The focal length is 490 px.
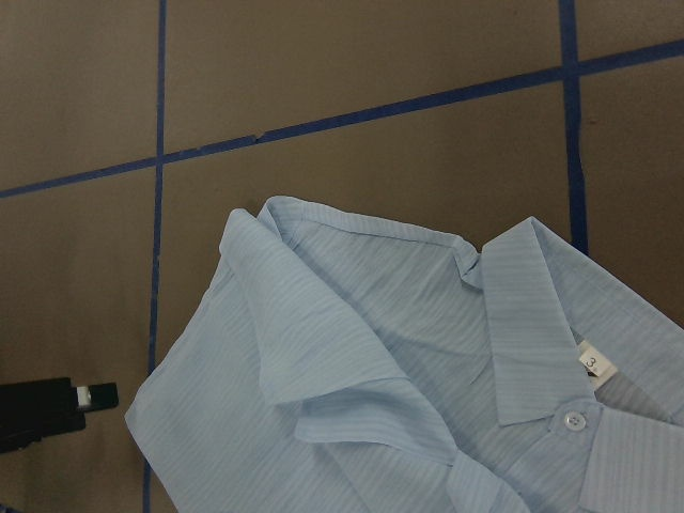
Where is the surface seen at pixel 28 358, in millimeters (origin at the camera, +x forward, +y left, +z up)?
(584, 373, -123)

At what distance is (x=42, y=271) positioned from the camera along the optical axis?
0.586 meters

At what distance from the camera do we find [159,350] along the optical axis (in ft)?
1.584

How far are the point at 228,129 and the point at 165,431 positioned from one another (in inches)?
11.43

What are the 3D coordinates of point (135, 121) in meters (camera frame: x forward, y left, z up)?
(0.534, 0.225, 0.145)

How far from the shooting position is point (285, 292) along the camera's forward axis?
0.417m

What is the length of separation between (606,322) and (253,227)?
0.935 feet

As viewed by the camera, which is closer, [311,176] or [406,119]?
[406,119]

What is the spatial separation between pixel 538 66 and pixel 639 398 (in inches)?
8.84

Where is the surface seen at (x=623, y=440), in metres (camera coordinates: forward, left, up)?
(0.293, -0.167, -0.111)

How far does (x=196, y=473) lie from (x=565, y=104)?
0.423m

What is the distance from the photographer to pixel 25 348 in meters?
0.588

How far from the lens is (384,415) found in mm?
363

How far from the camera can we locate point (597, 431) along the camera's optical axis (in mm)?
300

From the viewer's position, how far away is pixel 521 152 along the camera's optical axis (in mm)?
341

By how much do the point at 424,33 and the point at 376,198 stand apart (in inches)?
5.21

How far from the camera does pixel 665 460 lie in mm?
282

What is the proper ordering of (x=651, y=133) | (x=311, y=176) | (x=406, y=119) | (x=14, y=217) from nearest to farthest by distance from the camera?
(x=651, y=133) < (x=406, y=119) < (x=311, y=176) < (x=14, y=217)

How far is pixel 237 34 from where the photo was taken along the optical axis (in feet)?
1.568

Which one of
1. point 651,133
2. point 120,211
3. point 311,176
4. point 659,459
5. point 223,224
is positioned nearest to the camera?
point 659,459

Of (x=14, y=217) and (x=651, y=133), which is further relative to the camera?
(x=14, y=217)

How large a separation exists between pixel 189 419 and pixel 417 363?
226 mm

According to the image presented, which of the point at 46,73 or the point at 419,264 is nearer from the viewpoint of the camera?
the point at 419,264
